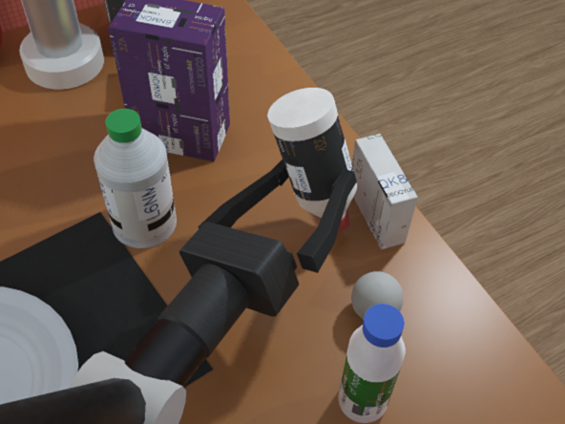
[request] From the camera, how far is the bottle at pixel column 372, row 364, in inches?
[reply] 21.5
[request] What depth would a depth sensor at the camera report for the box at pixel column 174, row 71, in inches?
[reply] 28.3
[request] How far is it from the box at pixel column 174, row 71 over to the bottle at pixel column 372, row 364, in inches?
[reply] 14.0
